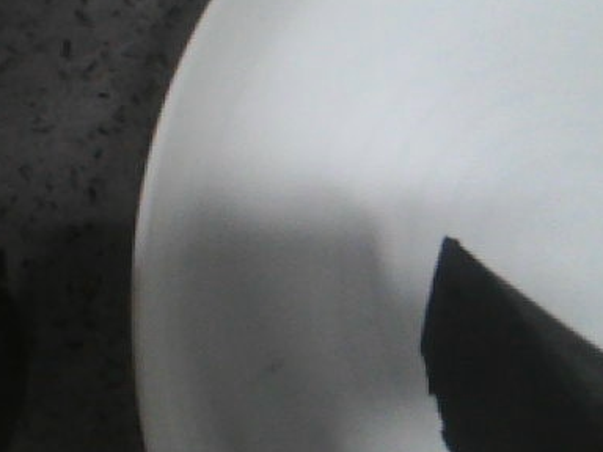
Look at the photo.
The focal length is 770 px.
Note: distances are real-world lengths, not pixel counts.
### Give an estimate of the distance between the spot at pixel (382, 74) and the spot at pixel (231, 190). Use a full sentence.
The actual distance between the spot at pixel (382, 74) and the spot at pixel (231, 190) is close to 0.039 meters.

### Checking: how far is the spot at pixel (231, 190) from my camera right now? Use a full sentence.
In camera coordinates, the spot at pixel (231, 190) has a depth of 0.138 meters.

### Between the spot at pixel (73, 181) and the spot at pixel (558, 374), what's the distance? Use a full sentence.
The straight-line distance between the spot at pixel (73, 181) and the spot at pixel (558, 374) is 0.084 meters.

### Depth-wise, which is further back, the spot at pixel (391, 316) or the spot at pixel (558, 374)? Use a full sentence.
Between the spot at pixel (391, 316) and the spot at pixel (558, 374), the more distant from the lens is the spot at pixel (391, 316).

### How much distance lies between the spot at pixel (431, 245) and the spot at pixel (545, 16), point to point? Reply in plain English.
Straight-line distance, the spot at pixel (431, 245) to the spot at pixel (545, 16): 0.055 meters.

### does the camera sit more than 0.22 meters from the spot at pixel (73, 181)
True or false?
False.

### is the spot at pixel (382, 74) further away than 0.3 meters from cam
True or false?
False.

